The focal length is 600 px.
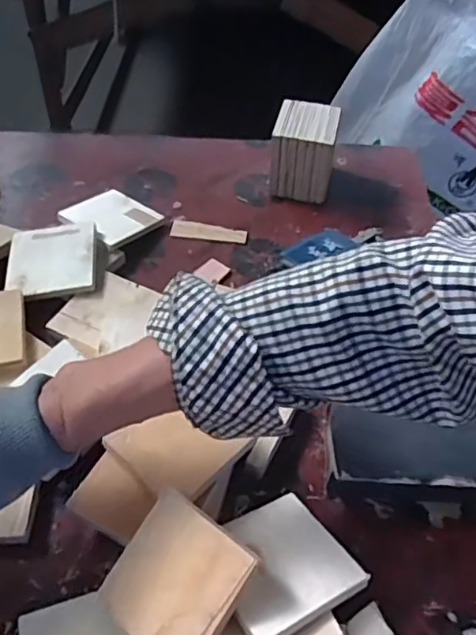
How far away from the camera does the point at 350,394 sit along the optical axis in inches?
14.54

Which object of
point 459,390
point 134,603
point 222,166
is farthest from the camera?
point 222,166

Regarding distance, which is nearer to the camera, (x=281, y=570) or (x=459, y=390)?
(x=459, y=390)

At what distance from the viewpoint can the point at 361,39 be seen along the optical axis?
1.495 m

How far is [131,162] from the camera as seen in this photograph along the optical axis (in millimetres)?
796

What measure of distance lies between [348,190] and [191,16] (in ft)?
3.172

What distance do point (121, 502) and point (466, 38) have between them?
97.0cm

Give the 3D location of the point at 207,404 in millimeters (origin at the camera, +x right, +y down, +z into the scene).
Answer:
(-19, 53, 376)

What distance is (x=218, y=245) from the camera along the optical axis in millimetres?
695

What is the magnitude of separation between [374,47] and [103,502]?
3.554 feet

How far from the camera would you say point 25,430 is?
0.377 m

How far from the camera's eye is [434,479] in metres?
0.476

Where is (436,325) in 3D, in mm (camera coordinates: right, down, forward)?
(110, 4, 329)

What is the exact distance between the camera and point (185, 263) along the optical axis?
67.2cm

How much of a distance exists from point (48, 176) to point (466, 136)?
0.766 metres

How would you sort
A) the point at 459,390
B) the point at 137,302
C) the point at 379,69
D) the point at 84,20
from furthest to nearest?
1. the point at 84,20
2. the point at 379,69
3. the point at 137,302
4. the point at 459,390

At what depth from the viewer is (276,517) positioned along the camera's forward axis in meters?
0.465

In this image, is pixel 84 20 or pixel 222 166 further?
pixel 84 20

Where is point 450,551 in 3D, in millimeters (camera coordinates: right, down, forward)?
(166, 182, 475)

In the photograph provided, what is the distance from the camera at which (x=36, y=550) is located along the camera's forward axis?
471mm

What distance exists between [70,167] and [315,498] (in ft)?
1.731

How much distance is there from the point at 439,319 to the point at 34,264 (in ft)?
1.455

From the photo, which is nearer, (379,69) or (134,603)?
(134,603)
